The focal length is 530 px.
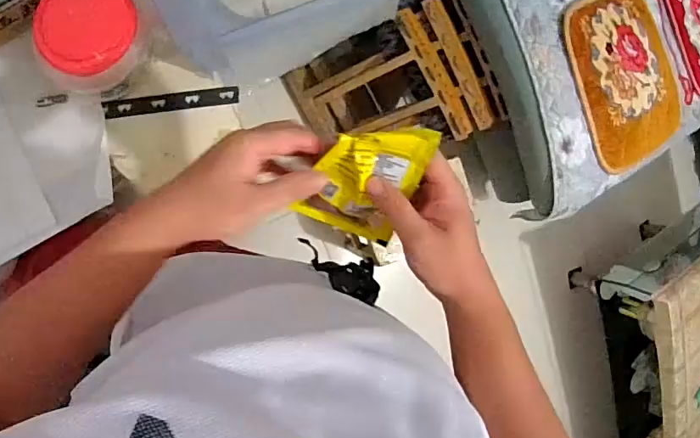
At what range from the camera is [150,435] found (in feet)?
0.60

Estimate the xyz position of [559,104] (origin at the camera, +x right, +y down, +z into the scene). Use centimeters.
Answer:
(43.7, -23.7, 100.7)

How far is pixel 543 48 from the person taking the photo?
3.193 feet

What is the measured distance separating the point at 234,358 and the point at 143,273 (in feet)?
0.47

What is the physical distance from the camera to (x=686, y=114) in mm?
1171

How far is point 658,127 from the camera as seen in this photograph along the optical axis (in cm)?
110.0

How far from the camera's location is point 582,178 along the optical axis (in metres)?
1.07

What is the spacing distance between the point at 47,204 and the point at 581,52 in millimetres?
1015

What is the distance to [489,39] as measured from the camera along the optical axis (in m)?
1.05

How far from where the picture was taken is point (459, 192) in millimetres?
397

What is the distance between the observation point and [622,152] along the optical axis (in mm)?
1048

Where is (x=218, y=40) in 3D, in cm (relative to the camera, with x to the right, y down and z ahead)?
(-14.0, -19.6, 53.4)

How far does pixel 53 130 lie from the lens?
24.76 inches

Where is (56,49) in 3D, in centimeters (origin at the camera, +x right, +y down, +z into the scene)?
(-30.3, -18.3, 46.8)
